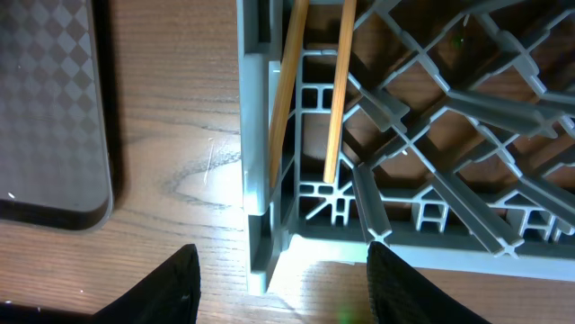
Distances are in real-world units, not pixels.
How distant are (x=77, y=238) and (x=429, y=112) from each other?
325 millimetres

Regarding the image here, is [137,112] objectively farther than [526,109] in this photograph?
Yes

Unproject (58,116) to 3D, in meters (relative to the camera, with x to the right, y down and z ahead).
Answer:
(-0.184, -0.036, 0.236)

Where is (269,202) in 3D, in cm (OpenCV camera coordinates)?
(-0.7, 1.9, 12.8)

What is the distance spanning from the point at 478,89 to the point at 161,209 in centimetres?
25.7

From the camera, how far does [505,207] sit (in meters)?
0.193

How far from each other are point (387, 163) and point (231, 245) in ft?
0.484

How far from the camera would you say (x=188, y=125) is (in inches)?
8.82

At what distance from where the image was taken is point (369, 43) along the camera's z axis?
0.189 meters

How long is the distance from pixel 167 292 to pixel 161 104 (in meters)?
0.177

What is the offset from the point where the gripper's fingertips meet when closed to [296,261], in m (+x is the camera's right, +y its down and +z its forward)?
(0.010, 0.052, 0.156)

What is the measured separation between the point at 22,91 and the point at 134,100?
9.7cm

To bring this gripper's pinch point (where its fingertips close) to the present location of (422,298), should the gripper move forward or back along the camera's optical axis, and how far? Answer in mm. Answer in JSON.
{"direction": "back", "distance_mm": 29}

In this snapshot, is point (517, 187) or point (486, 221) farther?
point (517, 187)

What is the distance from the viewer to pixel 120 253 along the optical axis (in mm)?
276

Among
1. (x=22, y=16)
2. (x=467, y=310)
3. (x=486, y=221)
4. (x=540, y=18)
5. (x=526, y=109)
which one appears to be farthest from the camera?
(x=22, y=16)

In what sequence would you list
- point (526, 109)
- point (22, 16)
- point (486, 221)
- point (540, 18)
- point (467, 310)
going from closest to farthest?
point (467, 310) < point (526, 109) < point (486, 221) < point (540, 18) < point (22, 16)

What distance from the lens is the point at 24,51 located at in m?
0.222

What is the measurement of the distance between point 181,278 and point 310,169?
147 millimetres

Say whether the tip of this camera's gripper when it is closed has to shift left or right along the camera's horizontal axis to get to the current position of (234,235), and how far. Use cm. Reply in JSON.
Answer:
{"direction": "left", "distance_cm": 4.3}

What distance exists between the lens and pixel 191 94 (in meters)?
0.216

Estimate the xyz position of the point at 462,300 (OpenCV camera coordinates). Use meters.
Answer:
(0.148, 0.116, 0.241)

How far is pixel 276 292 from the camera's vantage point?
0.265 m

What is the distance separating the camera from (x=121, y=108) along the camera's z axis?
22.7 centimetres

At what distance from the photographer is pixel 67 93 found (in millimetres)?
228

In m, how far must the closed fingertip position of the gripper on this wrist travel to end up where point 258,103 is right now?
0.060

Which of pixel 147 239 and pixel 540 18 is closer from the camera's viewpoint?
pixel 540 18
